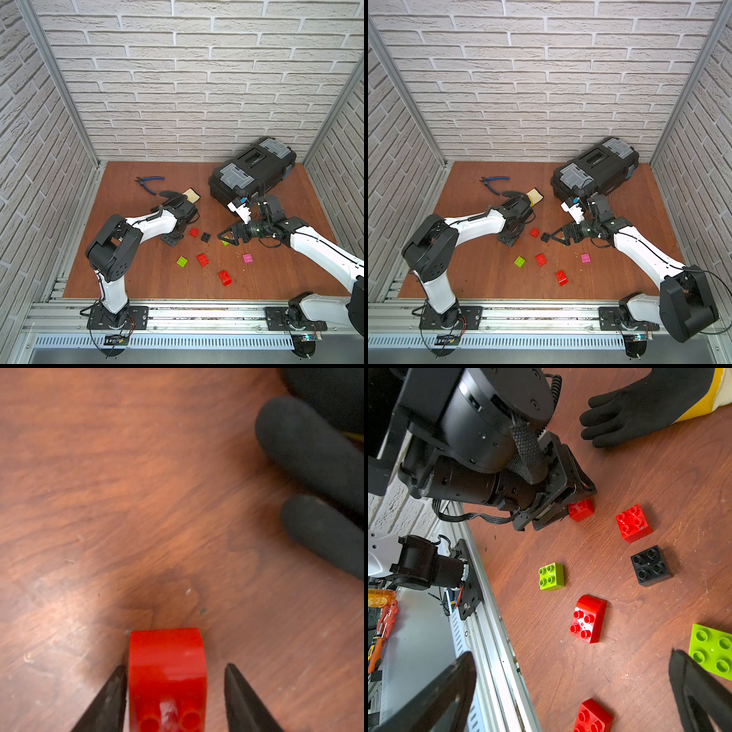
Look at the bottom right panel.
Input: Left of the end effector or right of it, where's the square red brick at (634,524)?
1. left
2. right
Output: 2
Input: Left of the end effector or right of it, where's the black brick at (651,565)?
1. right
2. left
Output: 1
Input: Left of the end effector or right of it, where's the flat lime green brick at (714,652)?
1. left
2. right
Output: 2
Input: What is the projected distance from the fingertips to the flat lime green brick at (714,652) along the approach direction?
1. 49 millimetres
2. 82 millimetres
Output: 1
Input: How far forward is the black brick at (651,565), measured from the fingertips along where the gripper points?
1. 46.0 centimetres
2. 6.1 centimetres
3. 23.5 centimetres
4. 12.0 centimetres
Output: 4
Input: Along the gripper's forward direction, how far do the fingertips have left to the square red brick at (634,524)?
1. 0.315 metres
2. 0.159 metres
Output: 2
